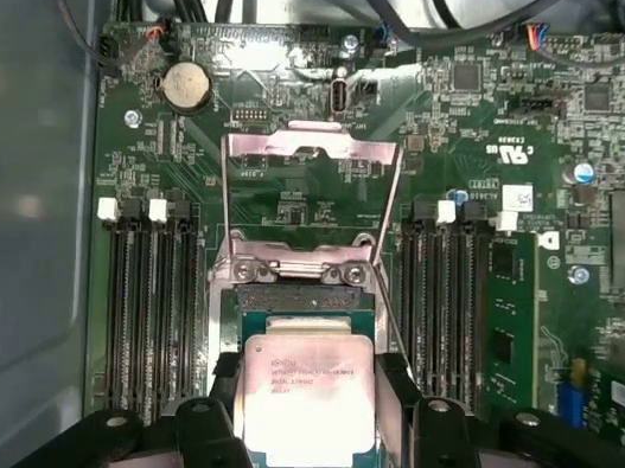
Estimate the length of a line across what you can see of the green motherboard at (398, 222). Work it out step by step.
Actual span ≈ 22.4 cm
Edge pixels: (93, 222), (612, 222)
Span in pixels = 612 - 93 = 519 px
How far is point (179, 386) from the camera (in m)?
0.196
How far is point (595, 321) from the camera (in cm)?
20.0
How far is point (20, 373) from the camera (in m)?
0.155
